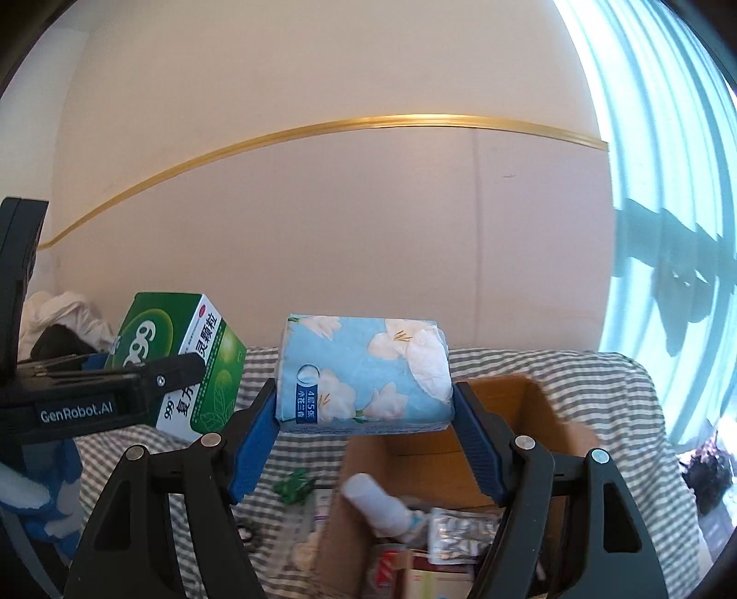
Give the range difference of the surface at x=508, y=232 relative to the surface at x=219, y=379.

approx. 29.9 cm

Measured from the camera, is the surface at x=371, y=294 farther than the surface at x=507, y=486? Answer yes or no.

yes

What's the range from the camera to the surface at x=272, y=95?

approx. 43.7 cm

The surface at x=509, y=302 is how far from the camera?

approx. 50.0 cm

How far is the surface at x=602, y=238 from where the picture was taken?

approx. 42.8 cm

